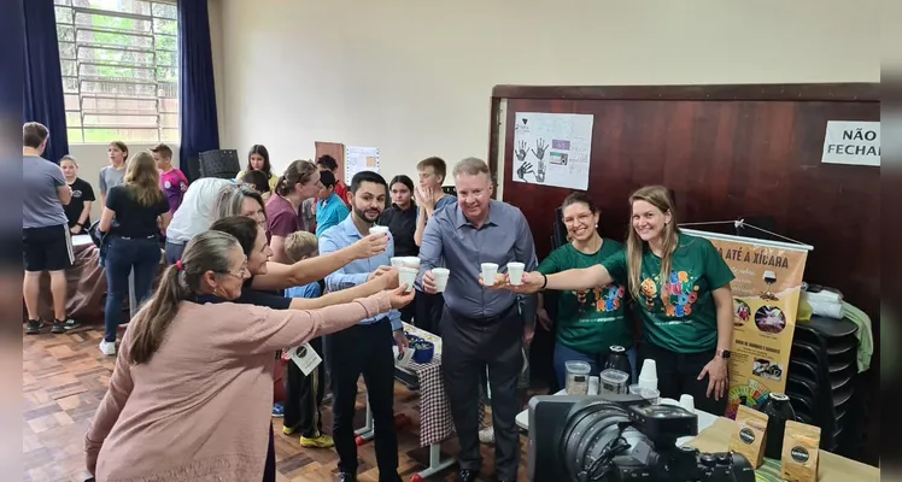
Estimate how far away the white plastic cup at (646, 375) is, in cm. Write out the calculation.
Opposite edges: (649, 358), (647, 387)
Real size: about 9.6 cm
Size in pixels = sqrt((649 - 647)^2 + (387 - 358)^2) = 29 px
Focal length: about 580 px
Depth = focal length * real size / size in pixels = 580 * 9.6 / 29 = 192.0 cm
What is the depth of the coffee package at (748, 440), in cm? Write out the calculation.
Opposite edges: (764, 413), (753, 468)
Real size: about 15.8 cm
Size in pixels = sqrt((764 - 753)^2 + (468 - 413)^2) = 56 px
Depth = focal length * real size / size in pixels = 580 * 15.8 / 56 = 163.6 cm
